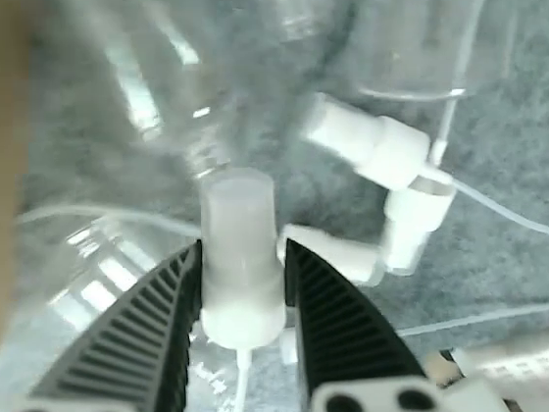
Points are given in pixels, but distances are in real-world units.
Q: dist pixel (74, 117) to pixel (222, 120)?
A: 2.0 inches.
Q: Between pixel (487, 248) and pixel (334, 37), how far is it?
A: 4.9 inches.
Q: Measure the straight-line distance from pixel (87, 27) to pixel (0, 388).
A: 7.8 inches.
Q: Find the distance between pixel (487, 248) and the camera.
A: 8.2 inches.
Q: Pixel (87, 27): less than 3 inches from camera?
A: Nope.
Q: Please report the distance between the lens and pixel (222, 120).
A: 6.3 inches.
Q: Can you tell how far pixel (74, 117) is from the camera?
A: 6.0 inches.
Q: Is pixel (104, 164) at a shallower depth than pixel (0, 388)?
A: Yep.
